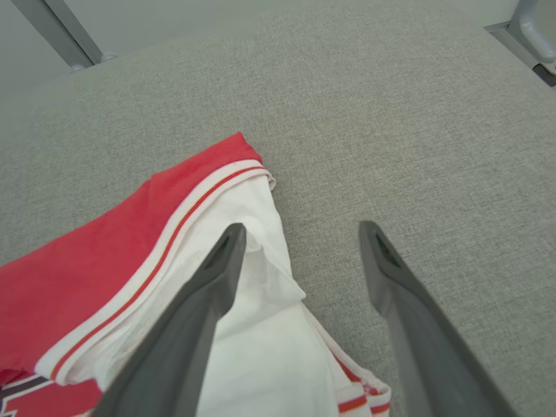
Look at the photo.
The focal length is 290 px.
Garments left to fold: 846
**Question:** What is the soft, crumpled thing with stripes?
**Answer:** A piece of clothing

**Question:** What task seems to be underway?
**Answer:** Handling or folding a garment

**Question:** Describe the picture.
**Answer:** Two dark gripper fingers hover over a red and white striped garment lying on a grey surface.

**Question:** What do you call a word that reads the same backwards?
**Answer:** A palindrome

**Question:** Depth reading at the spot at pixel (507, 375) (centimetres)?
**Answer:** around 13.0 cm

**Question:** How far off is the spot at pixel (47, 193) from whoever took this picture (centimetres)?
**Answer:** around 21.7 cm

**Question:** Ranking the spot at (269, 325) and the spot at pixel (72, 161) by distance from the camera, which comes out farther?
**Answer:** the spot at pixel (72, 161)

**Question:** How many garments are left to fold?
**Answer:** There are 846 garments left to fold.

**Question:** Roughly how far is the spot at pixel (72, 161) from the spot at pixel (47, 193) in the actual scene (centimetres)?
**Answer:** around 3.1 cm

